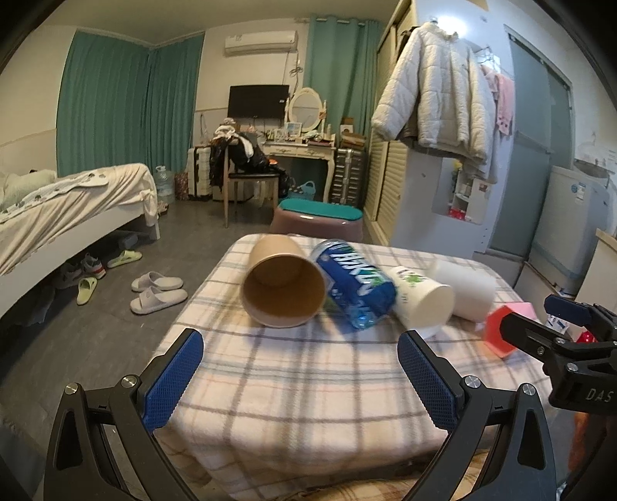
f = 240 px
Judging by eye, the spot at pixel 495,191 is 105cm from the camera.
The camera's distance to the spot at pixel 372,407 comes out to 17cm.
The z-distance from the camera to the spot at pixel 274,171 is 178cm.
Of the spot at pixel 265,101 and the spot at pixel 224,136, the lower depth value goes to the spot at pixel 224,136.
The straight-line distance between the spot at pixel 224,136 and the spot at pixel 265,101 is 115cm.
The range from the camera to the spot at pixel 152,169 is 286cm.
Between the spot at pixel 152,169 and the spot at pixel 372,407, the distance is 384cm.
